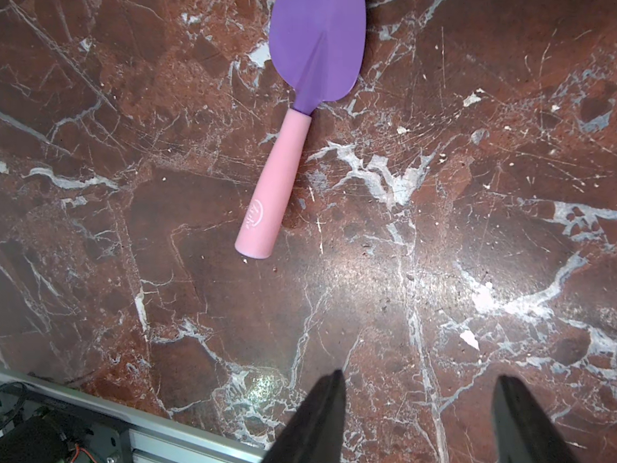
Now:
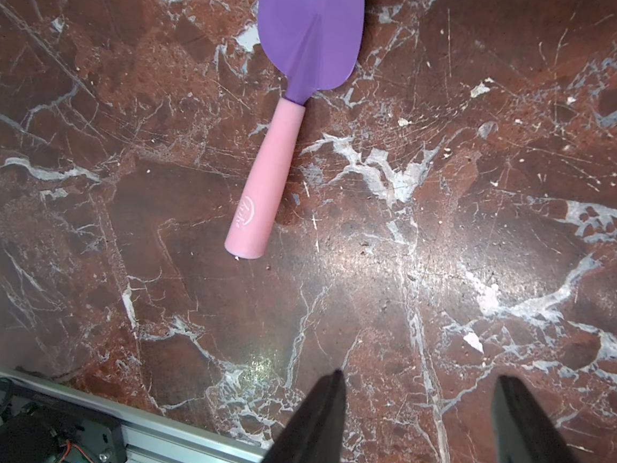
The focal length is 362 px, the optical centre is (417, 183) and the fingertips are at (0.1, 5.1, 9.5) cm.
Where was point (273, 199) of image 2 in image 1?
[280, 203]
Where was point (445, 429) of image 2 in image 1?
[443, 427]
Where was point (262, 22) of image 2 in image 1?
[272, 40]
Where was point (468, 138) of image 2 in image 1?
[462, 144]
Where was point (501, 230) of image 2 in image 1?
[494, 230]
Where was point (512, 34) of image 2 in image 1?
[500, 48]
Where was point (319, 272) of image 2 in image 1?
[323, 274]
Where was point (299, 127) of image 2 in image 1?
[305, 136]
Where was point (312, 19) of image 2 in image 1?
[318, 37]
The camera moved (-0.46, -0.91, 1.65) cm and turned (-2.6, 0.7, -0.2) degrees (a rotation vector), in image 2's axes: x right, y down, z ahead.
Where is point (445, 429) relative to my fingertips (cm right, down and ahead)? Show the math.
Same point in image 1: (443, 427)
Lens distortion: small
Corrected for the turn = (443, 427) rotated by (2.6, -0.7, 0.2) degrees = (437, 404)
Shift in y = 404 − 429 = -25 px
Pixels from centre = 404 − 183 = 221 px
Depth = (focal length × move down − pixels from centre × move ahead) / shift = (362 × (-0.91) − 221 × 1.65) / (-25) = (-329.42 − 364.65) / (-25) = -694.07 / (-25) = 27.8 cm
Right of the camera ≈ 2.2 cm
Down from the camera ≈ 17.6 cm
From the fingertips = (right, down, depth) − fingertips = (2.2, 17.6, 27.8) − (0.1, 5.1, 9.5) = (2.1, 12.5, 18.3) cm
If I closed now, would that point be between the fingertips? no
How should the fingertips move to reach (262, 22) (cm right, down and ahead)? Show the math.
Same point in image 1: (272, 40)
Lens distortion: small
Corrected for the turn = (272, 40) rotated by (2.6, -0.7, 0.2) degrees = (265, 19)
Shift in x = 265 − 262 = 3 px, too small to triangulate
Depth by eye ≈ 23.0 cm
Right of the camera ≈ -9.9 cm
Down from the camera ≈ -9.5 cm
From the fingertips = (right, down, depth) − fingertips = (-9.9, -9.5, 23.0) − (0.1, 5.1, 9.5) = (-10.0, -14.6, 13.5) cm
If I closed now, would that point be between the fingertips? no
